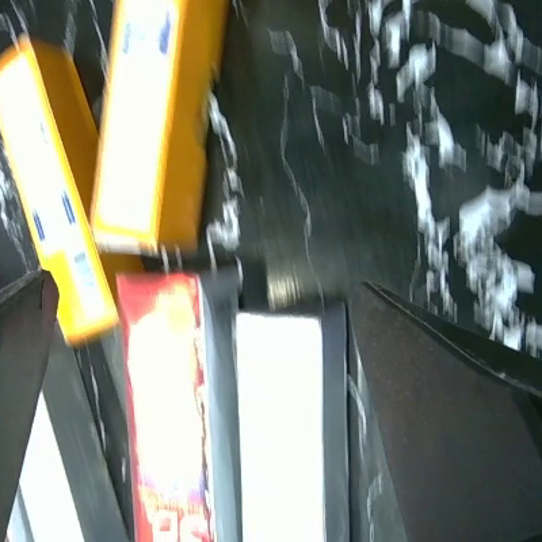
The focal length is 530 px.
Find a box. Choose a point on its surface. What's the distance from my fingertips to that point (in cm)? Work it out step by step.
Where the fingertips would meet: pixel (198, 291), depth ≈ 14.9 cm
Box: pixel (34, 88), depth ≈ 33.1 cm
Ahead = object depth − fingertip depth = 33.1 − 14.9 = 18.2 cm
Right of the fingertips ≈ -10.4 cm
Down from the fingertips ≈ -10.3 cm
Total distance = √(ahead² + right² + down²) = √(18.2² + (-10.4)² + (-10.3)²) = 23.4 cm
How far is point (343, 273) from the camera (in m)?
0.277
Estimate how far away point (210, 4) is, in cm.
29.3
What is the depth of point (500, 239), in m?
0.240
